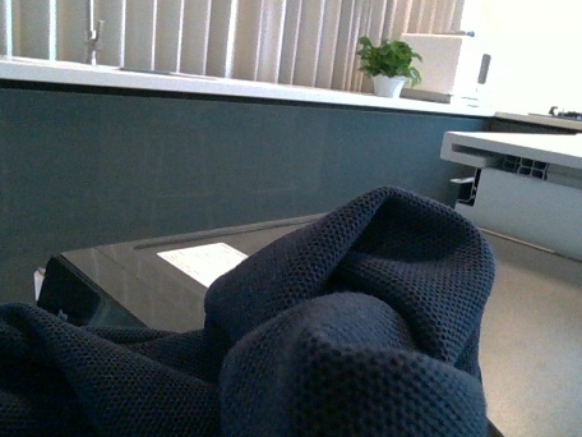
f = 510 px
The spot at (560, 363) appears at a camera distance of 35.3 centimeters.
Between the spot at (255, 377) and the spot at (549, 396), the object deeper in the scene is the spot at (549, 396).
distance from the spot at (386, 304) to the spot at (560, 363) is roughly 34.1 centimeters
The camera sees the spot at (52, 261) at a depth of 40.2 centimeters.
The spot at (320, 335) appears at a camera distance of 6.2 centimeters.
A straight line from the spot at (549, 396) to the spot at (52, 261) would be 36.8 centimeters long.
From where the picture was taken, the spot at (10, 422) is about 8.5 centimeters away.
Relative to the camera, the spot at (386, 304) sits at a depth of 7.5 centimeters.
